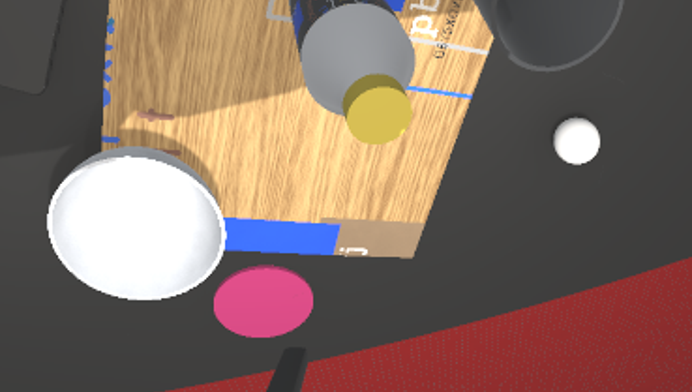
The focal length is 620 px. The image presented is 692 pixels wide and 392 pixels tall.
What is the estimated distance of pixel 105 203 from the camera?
1.535 feet

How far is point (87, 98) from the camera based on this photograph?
41.8 cm

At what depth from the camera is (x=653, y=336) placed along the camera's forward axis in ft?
7.22

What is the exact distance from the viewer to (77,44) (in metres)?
0.39

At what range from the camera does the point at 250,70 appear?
427 millimetres

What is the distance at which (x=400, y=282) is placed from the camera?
0.59 m

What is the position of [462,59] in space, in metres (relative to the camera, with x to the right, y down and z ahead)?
(0.086, -0.103, 0.449)

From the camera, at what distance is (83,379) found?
0.60m

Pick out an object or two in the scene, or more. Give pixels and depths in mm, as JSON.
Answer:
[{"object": "bottle", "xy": [351, 47], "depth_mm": 287}, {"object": "ball", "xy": [576, 141], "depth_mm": 474}, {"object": "coaster", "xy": [263, 301], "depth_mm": 565}, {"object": "bowl", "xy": [137, 224], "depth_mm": 485}]

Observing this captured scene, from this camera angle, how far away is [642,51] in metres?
0.47
